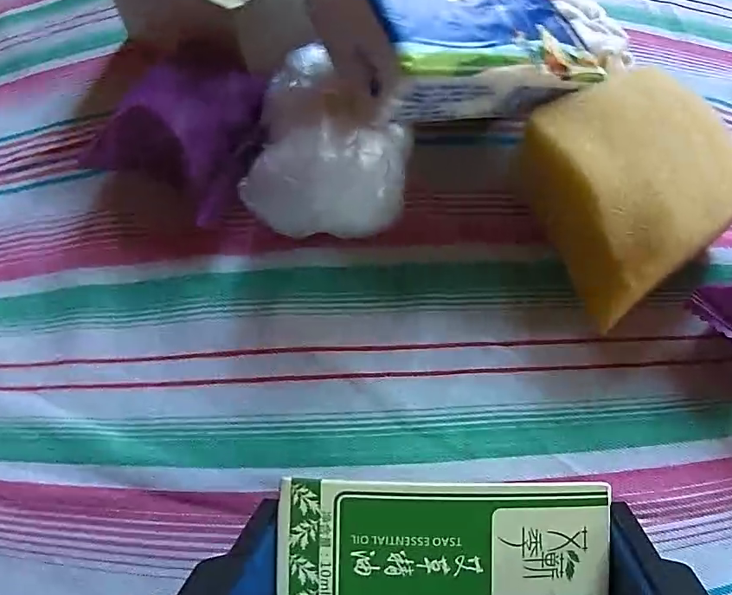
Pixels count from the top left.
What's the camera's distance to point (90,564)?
about 0.126 meters

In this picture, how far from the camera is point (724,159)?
about 0.126 meters

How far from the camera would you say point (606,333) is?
about 0.142 meters

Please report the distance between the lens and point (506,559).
about 0.093 meters

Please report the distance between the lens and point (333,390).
about 0.142 meters

